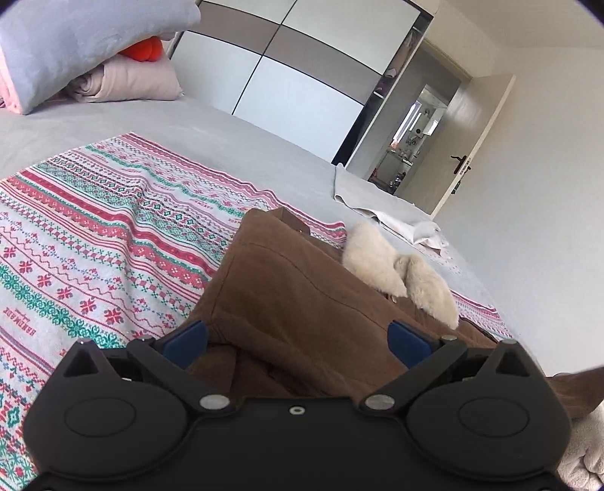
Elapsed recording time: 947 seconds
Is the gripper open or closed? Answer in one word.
Open
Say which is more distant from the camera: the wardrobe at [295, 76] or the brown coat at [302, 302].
The wardrobe is the farther one.
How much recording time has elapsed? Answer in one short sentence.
The elapsed recording time is 947 seconds.
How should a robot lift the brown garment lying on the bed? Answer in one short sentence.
Pinch a fold of the fabric firmly and lift it slowly so it doesn't snag or drag the bedding.
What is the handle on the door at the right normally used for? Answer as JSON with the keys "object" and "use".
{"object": "door handle", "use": "opening and closing the door"}
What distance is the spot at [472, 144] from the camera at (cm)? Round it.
Its depth is about 179 cm.
